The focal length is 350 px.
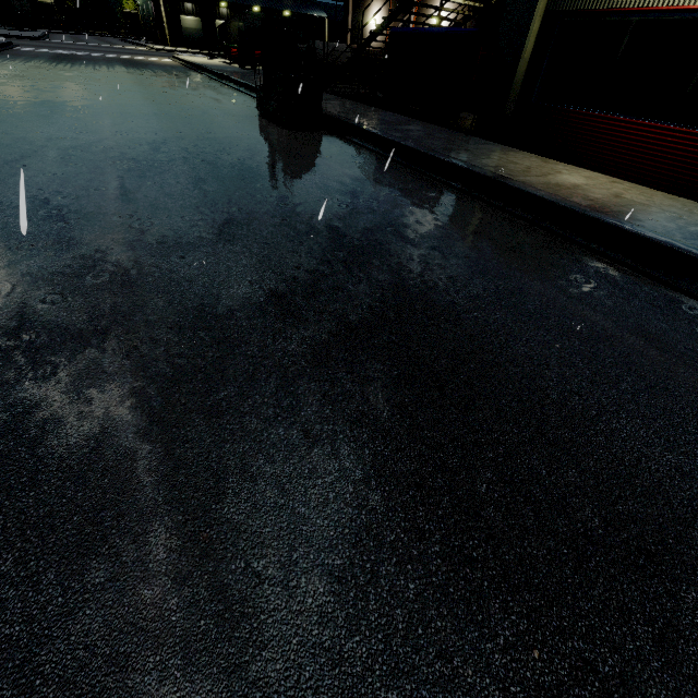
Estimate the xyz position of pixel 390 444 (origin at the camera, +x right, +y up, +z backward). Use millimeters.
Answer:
(241, -548, -2006)

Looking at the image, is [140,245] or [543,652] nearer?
[543,652]

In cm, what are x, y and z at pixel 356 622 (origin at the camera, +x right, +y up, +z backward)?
(3, -107, -137)

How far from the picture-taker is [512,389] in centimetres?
243

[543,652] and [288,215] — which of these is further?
[288,215]

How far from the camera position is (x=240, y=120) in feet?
32.2

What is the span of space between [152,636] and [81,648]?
234 mm

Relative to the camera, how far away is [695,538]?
5.68 feet

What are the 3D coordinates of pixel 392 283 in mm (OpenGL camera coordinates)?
(425, 651, -3445)

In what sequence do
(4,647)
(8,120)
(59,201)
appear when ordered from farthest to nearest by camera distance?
1. (8,120)
2. (59,201)
3. (4,647)

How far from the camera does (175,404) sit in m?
2.10

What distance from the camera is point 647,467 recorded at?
2029mm

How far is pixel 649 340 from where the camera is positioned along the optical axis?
119 inches

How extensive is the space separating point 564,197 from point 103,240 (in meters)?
6.15

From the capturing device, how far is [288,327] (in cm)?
276

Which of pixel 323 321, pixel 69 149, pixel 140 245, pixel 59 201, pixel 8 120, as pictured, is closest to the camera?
pixel 323 321

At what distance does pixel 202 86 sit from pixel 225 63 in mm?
15853

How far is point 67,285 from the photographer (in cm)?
296

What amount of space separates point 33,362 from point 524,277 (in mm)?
4304

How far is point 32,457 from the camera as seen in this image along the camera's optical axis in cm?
177

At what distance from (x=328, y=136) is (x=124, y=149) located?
4802 millimetres

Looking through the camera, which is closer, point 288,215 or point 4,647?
point 4,647

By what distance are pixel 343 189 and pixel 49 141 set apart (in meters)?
5.65
